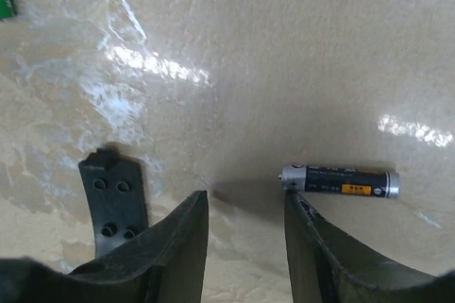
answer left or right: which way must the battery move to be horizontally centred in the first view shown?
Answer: left
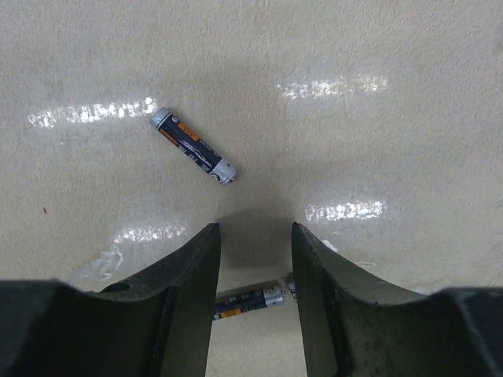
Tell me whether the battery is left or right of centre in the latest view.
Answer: left
